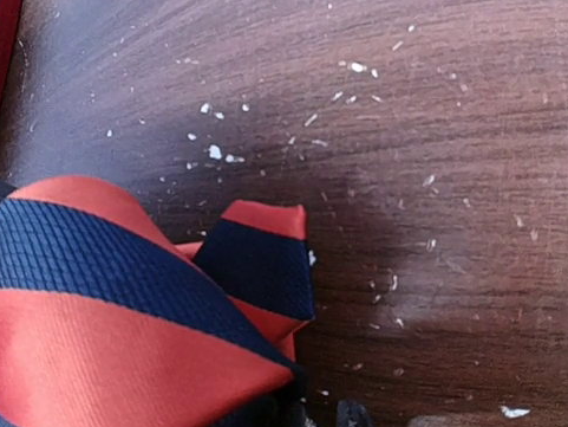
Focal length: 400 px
| pixel 187,160 z-depth | 13 cm |
| dist pixel 232,112 to pixel 565,328 | 10 cm |
| camera depth of pixel 565,328 | 7 cm |
| est. distance pixel 187,160 to pixel 149,39 | 6 cm |
| pixel 149,39 distance from viewpoint | 14 cm |
| pixel 174,2 camera range | 14 cm |
| pixel 232,112 depth value | 12 cm |
| pixel 147,347 to pixel 366,234 dist | 6 cm |
